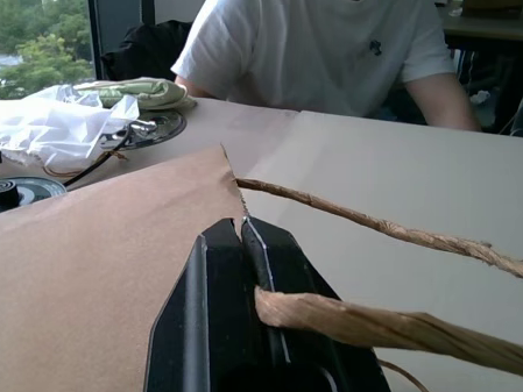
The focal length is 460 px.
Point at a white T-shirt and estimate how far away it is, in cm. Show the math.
Position in the image: (277, 41)
Edges: (204, 4), (449, 56)
Apparent span = √((449 - 204)² + (56 - 4)²) = 250 px
Actual span ≈ 45.2 cm
Distance = focal length · actual span / apparent span = 460 · 45.2 / 250 = 83.2 cm
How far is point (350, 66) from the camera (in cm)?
83.1
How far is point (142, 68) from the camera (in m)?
0.86
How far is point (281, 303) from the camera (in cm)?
6.2
